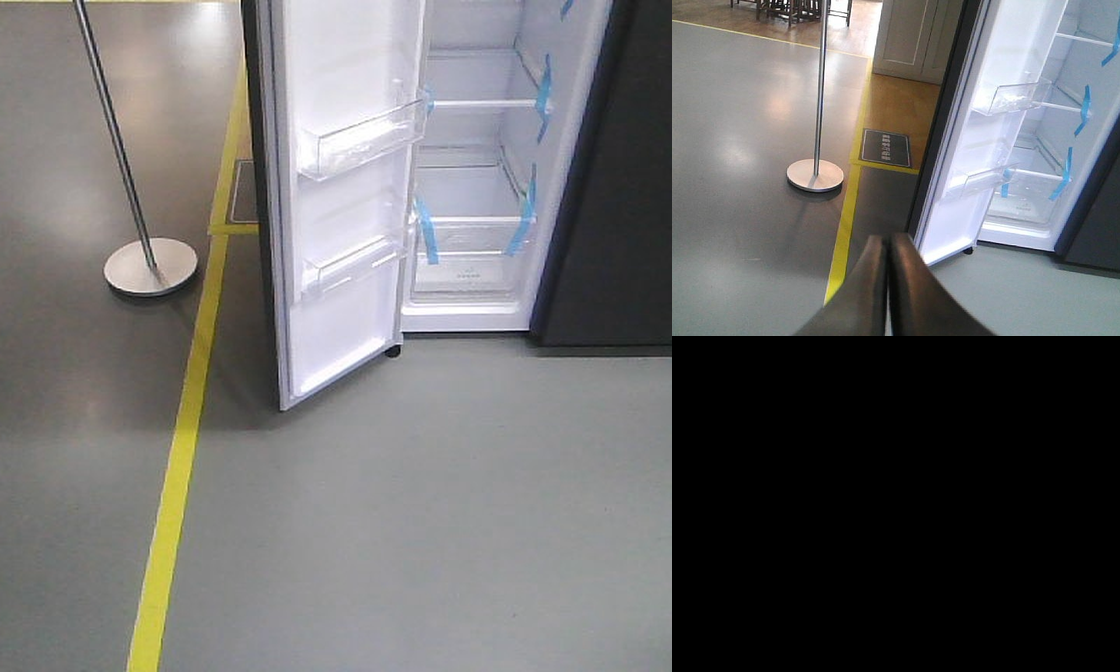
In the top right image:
Which object, the white cabinet @ (x=915, y=25) or the door @ (x=988, y=125), has more distance to the camera? Answer: the white cabinet
Which object, the point at (x=967, y=324) or the point at (x=918, y=69), has more distance to the camera? Answer: the point at (x=918, y=69)
Which object, the point at (x=970, y=64) or the point at (x=748, y=310), has more distance to the camera? Answer: the point at (x=748, y=310)
Which object, the point at (x=673, y=289) or the point at (x=947, y=271), has more distance to the camera? Answer: the point at (x=947, y=271)
